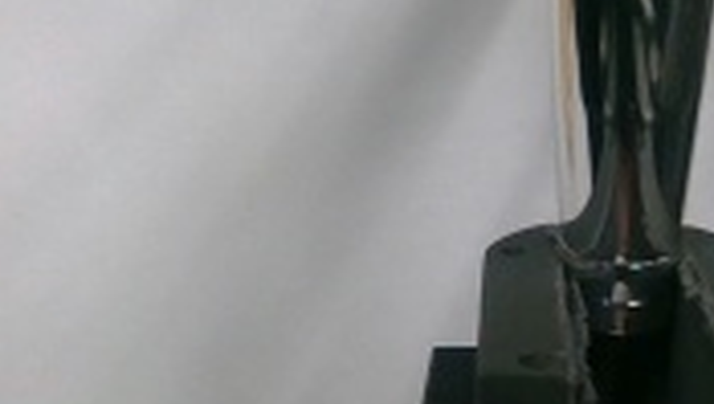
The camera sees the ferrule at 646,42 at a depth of 8.1 cm.
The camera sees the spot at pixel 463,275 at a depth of 20.5 cm.
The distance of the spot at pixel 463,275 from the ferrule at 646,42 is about 12.8 cm.
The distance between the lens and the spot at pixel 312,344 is 20.0 cm.
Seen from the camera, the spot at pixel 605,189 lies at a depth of 9.0 cm.
